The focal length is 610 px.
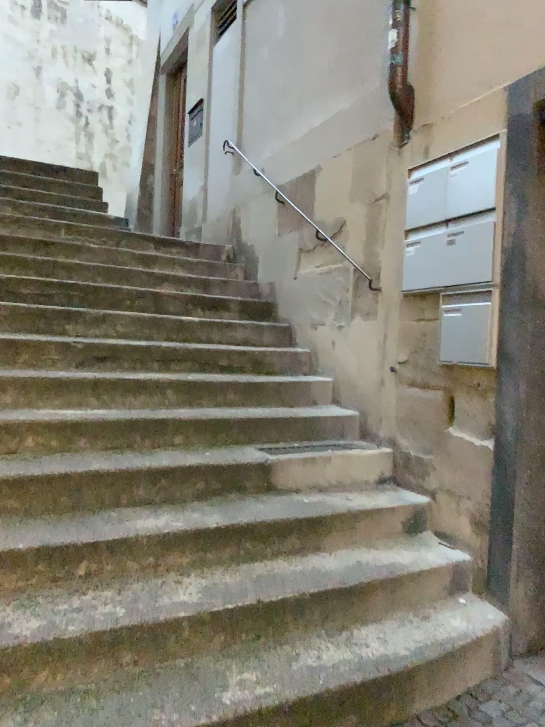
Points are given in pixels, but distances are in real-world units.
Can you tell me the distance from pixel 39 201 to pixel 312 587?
12.9ft

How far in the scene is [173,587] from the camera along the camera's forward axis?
203 cm

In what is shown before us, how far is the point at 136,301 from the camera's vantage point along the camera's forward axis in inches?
156

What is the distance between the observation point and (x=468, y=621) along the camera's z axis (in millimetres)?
2262

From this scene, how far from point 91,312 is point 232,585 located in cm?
215

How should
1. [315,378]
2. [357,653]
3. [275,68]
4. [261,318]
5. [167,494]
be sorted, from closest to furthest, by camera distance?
[357,653]
[167,494]
[315,378]
[261,318]
[275,68]

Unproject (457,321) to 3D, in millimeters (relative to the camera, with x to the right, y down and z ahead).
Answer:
(818, -153, 2674)

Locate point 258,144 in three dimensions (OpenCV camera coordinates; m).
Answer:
(-0.11, -1.69, 4.88)

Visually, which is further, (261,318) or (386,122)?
(261,318)

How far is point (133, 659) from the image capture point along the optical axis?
182 centimetres

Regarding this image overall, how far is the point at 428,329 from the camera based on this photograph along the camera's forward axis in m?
2.88

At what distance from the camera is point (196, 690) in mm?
1739

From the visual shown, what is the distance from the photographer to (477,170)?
2564mm

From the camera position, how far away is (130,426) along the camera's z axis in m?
2.76

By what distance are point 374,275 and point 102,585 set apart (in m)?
2.09

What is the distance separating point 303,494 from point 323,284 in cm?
153

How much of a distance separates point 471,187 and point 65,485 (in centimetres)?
206

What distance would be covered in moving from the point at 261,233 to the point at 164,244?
839 millimetres

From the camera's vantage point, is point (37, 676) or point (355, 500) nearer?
point (37, 676)

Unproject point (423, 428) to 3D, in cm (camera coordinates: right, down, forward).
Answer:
(73, 35, 291)

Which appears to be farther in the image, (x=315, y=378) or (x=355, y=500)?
(x=315, y=378)

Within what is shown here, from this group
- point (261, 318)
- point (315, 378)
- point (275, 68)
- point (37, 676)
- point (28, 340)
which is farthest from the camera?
point (275, 68)

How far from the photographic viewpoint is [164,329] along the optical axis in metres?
3.73
